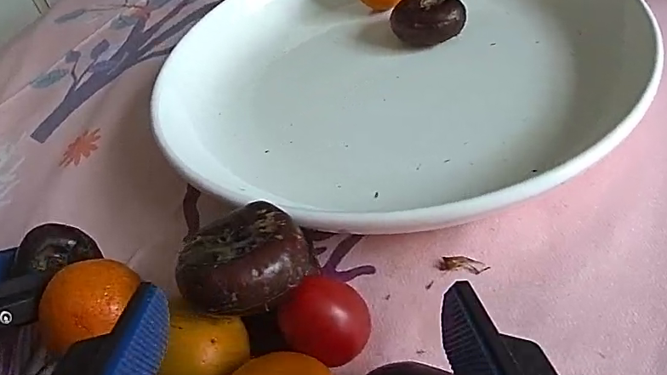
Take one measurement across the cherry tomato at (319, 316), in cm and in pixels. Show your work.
Physical size: about 2.8 cm
Edges: (285, 300), (367, 339)
Size in pixels = sqrt((367 - 285)^2 + (339 - 300)^2) = 91 px
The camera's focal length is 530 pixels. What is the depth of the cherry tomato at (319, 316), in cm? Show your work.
Depth = focal length * physical size / size in pixels = 530 * 2.8 / 91 = 16.3 cm
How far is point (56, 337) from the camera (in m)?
0.159
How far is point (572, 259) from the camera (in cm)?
16.8
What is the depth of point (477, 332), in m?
0.091
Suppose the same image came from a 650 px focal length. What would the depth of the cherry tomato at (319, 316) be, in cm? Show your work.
Depth = focal length * physical size / size in pixels = 650 * 2.8 / 91 = 20.0 cm
